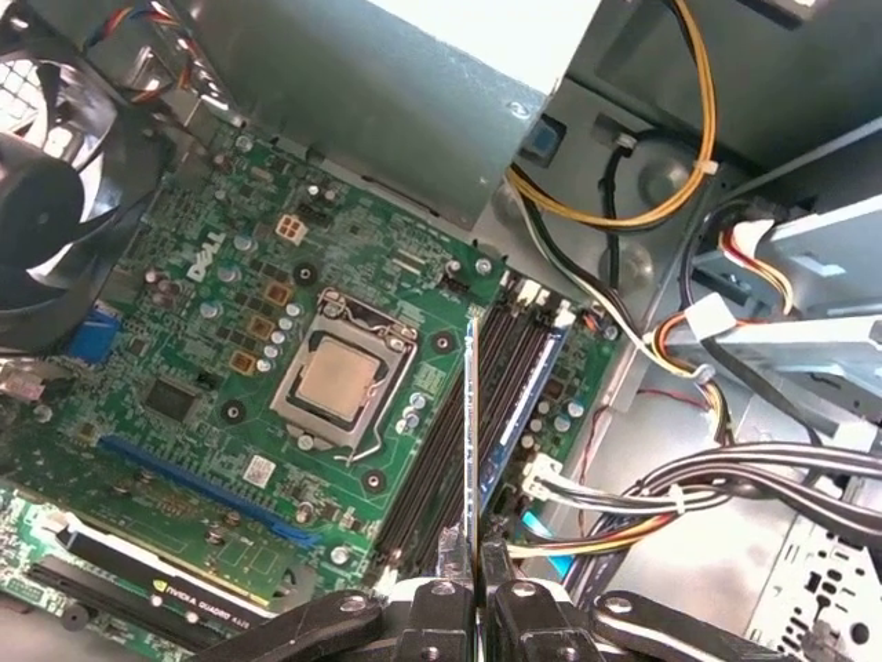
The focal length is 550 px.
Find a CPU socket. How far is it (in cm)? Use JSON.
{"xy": [356, 352], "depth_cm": 26.4}
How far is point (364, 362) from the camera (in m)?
0.26
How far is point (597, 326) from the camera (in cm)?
26.4
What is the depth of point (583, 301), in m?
0.28
